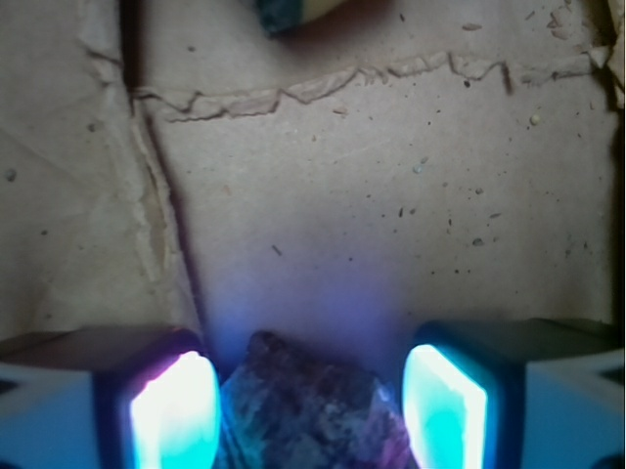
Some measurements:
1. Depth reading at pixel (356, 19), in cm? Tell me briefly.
Close to 6.7 centimetres.
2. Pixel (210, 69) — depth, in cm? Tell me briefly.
Close to 6.8 centimetres.
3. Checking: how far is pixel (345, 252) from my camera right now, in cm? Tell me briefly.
About 7.3 centimetres.
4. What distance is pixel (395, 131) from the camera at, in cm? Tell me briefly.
Pixel (395, 131) sits about 7.0 centimetres away.
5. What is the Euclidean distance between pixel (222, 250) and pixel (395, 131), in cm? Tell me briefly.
approx 4.7 centimetres
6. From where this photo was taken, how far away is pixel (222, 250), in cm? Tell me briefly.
That's 7.3 centimetres.
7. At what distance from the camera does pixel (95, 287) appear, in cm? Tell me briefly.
I'd say 7.1 centimetres.
